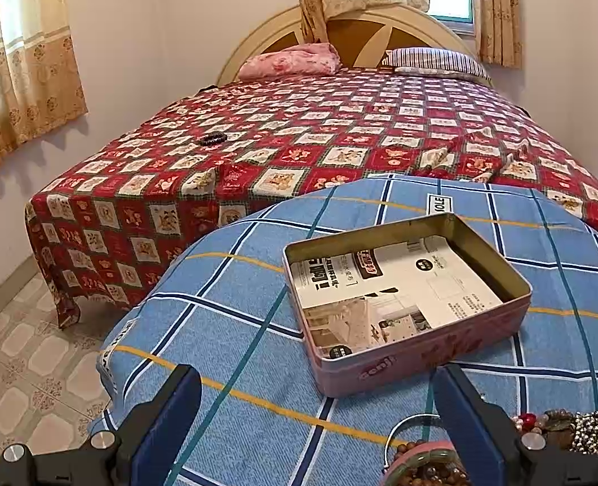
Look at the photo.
### Which of these is closer to the viewer: the pink rectangular tin at [402, 366] or the blue checked cloth at [255, 337]? Answer in a sentence.
The pink rectangular tin is in front.

### distance camera point [541, 117]
Tell me briefly.
Maybe 1903 millimeters.

### So how far away from us is point [210, 36] in this picture? Answer in a sentence.
I'd estimate 2267 millimeters.

### Taking depth into account, what's the distance between point [385, 388] and point [54, 151]? Tell me briefly.
approx 2189 millimeters

